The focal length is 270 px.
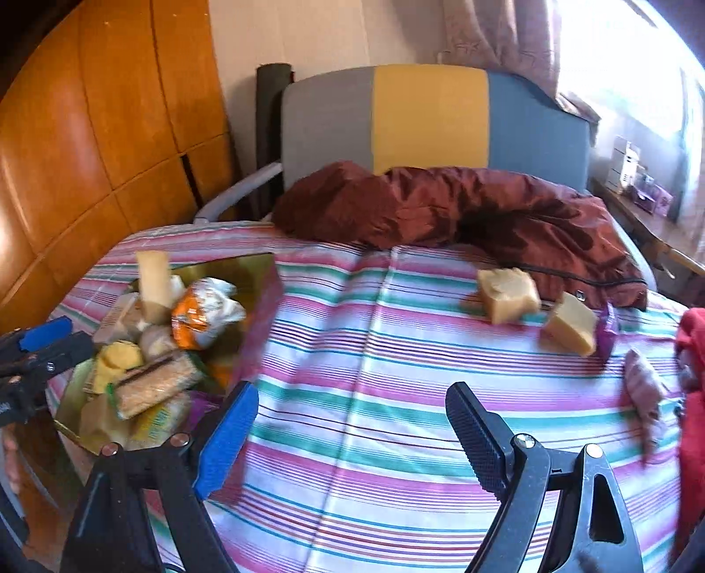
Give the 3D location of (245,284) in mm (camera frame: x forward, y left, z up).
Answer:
(351, 145, 34)

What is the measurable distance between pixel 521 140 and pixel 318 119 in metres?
0.703

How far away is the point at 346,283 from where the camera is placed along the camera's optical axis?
35.7cm

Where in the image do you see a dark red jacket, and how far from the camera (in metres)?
(441, 207), 0.337 metres

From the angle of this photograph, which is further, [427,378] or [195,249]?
[195,249]

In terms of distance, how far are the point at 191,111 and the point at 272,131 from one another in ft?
1.581

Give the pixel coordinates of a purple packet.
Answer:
(606,329)

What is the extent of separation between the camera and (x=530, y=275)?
0.294 m

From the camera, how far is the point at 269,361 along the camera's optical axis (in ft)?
0.878

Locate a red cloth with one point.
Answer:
[692,344]

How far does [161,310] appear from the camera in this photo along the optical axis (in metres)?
0.253

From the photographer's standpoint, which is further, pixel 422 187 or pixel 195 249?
pixel 195 249

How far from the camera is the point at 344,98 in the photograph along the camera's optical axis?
737mm

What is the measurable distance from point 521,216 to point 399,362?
0.896 ft

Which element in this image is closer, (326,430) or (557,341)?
(326,430)

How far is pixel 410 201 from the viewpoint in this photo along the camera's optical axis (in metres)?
0.325

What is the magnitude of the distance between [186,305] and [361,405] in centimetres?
19.7

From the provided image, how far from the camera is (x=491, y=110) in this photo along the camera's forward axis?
59.0 cm

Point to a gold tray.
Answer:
(260,273)

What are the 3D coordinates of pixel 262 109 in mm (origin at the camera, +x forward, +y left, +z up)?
(892, 381, 863)

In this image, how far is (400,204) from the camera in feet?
1.071
